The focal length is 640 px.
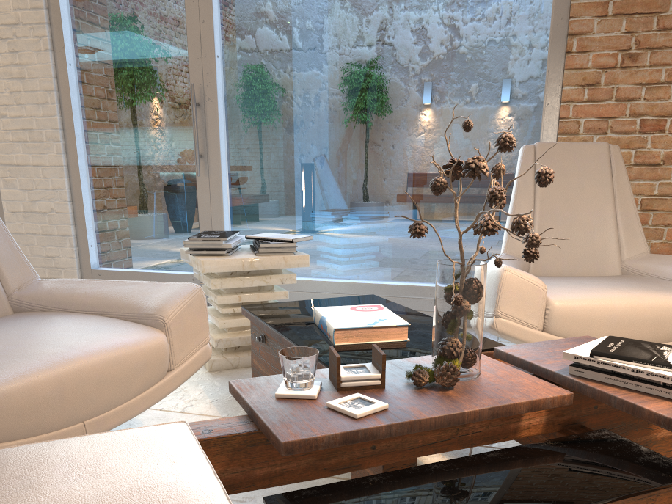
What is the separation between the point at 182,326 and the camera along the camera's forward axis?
1.91m

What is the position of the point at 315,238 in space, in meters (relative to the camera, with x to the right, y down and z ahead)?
(-0.13, -0.07, 3.96)

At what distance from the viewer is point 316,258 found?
3971 mm

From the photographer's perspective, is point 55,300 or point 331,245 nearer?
point 55,300

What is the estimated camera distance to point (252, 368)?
103 inches

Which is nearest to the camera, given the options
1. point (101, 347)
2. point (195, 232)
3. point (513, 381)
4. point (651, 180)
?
point (513, 381)

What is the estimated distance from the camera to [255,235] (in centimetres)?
308

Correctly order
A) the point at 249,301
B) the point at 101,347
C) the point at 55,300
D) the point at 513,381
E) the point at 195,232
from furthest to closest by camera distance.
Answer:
the point at 195,232 → the point at 249,301 → the point at 55,300 → the point at 101,347 → the point at 513,381

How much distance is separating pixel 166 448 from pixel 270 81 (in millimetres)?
3156

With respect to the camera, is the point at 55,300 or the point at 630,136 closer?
the point at 55,300

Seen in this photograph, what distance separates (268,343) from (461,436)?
106cm

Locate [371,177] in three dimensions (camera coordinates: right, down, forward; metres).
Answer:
(0.20, -0.42, 3.82)

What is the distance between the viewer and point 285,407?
4.35ft

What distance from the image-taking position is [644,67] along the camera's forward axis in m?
3.27

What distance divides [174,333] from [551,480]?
1167mm

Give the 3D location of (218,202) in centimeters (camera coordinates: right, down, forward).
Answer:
(-72, -29, 405)

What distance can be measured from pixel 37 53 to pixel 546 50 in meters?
3.00

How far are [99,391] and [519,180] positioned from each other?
2152mm

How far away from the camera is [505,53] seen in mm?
3543

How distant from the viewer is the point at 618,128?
333cm

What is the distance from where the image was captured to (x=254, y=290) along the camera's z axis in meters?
3.01

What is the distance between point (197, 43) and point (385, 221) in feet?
4.83
